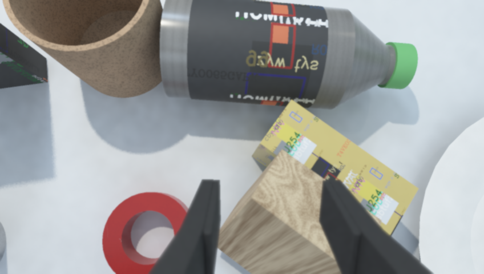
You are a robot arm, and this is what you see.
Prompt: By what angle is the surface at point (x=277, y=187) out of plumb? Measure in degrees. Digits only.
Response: 60

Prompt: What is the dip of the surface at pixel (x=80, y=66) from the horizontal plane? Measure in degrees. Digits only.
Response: 90

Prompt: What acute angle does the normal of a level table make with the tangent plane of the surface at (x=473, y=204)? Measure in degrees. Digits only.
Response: 69

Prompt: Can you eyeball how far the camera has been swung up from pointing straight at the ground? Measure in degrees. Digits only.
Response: 11

